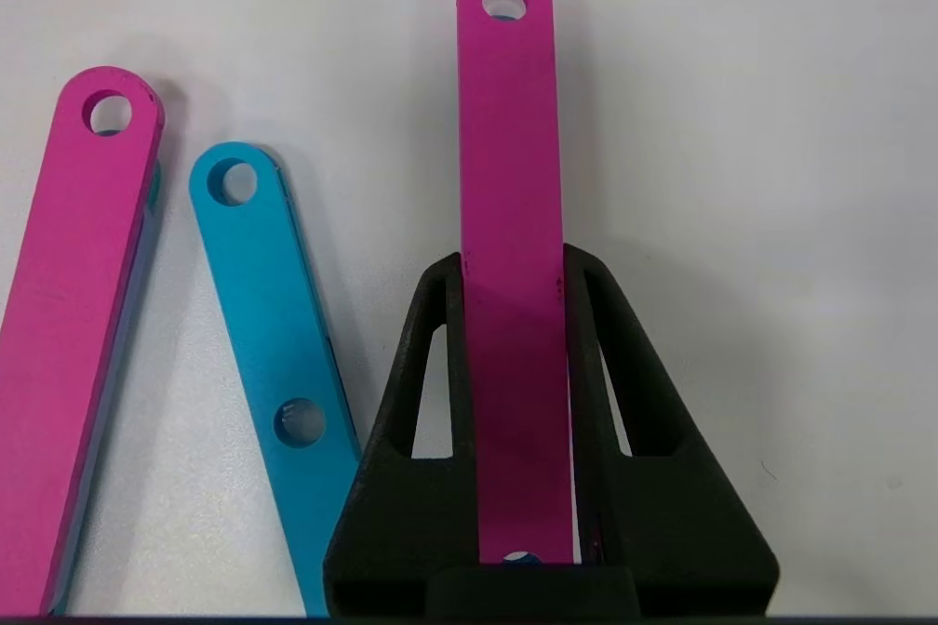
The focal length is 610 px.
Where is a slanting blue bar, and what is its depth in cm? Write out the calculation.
Position in the image: (274, 365)
Edges: (243, 387), (336, 362)
Apparent span = √((336 - 243)² + (387 - 362)²) = 96 px
Real span ≈ 1.9 cm
Distance from the camera = focal length · real span / apparent span = 610 · 1.9 / 96 = 12.1 cm
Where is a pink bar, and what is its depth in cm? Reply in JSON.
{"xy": [46, 354], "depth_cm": 11.4}
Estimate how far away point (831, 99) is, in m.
0.139
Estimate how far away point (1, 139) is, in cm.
13.0
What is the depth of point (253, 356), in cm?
12.1
